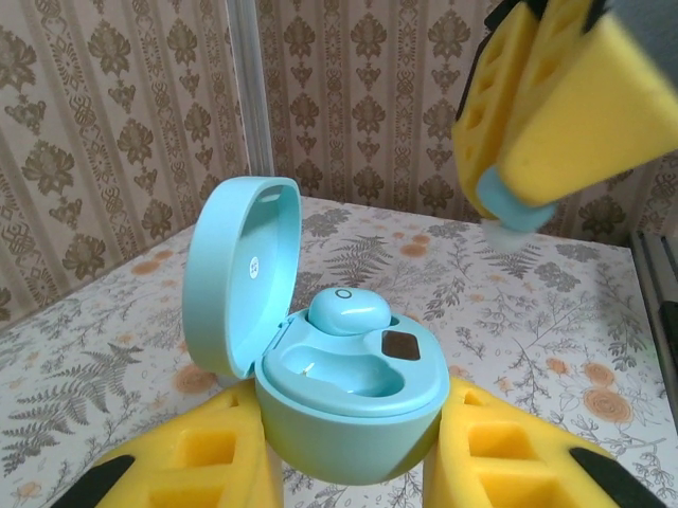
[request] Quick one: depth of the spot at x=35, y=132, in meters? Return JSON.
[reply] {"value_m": 0.527}
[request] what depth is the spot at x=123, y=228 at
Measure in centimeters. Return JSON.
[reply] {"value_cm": 66.8}
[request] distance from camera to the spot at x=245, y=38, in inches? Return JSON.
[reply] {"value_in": 31.5}
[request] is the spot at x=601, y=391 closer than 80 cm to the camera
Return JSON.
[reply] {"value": true}
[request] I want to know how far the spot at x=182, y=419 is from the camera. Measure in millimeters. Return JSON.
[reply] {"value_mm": 71}
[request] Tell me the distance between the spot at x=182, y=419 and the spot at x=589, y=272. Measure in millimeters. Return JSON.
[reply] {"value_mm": 626}
